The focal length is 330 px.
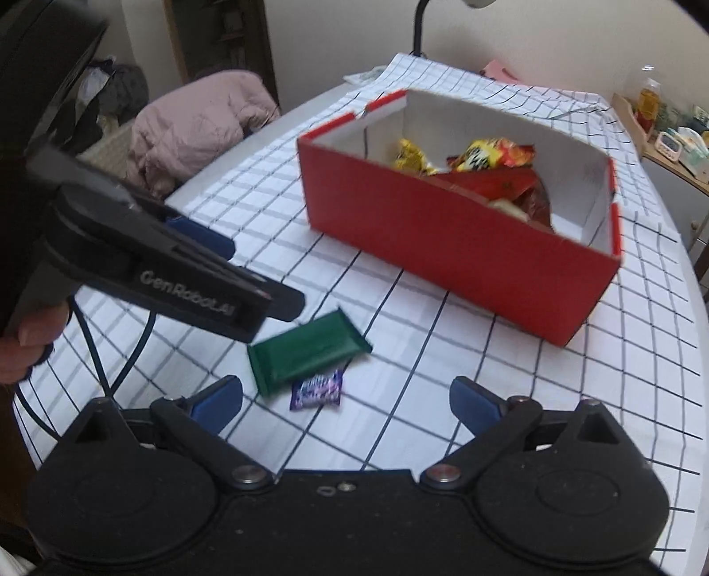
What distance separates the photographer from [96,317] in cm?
29.7

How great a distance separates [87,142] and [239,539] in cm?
208.2

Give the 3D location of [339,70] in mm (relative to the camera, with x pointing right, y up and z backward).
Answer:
(-33, 869, -1016)

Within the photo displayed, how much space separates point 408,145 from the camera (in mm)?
385

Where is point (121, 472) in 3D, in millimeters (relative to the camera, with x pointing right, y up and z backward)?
(-45, -34, -48)

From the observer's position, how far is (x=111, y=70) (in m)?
1.20

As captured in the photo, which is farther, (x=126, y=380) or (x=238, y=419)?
(x=126, y=380)

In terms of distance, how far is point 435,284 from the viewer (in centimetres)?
29.4

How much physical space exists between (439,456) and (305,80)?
53.56 inches

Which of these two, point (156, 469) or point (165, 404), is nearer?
point (156, 469)

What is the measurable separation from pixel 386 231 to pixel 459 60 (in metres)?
0.96

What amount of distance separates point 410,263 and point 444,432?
0.500 feet

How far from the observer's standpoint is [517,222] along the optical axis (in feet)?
0.62

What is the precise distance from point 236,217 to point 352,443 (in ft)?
0.98

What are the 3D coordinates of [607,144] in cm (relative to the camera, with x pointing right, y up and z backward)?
(59.6, 36.3, -51.6)

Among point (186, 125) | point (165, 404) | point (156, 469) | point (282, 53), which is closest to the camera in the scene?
point (156, 469)

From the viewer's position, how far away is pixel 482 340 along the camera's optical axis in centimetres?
25.7

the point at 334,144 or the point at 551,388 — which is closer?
the point at 551,388

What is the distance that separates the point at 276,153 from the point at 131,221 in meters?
0.45

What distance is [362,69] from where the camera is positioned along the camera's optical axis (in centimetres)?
98.0

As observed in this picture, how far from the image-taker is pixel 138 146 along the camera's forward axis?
862 millimetres

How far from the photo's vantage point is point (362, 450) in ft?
0.69

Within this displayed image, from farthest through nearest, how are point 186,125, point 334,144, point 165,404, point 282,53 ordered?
point 282,53 → point 186,125 → point 334,144 → point 165,404
